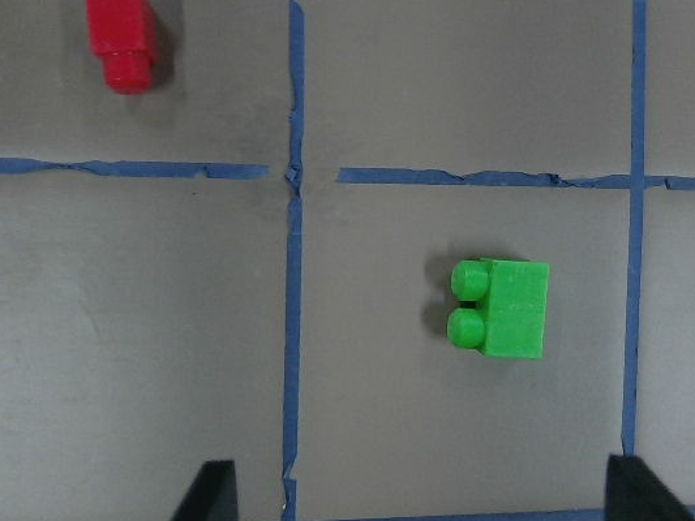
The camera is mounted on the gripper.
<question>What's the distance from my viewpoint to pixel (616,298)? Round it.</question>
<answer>Approximately 0.42m</answer>
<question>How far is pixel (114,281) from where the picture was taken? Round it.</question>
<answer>Approximately 0.40m</answer>
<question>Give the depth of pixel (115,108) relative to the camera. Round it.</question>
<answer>Approximately 0.39m</answer>
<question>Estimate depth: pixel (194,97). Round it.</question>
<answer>Approximately 0.39m</answer>
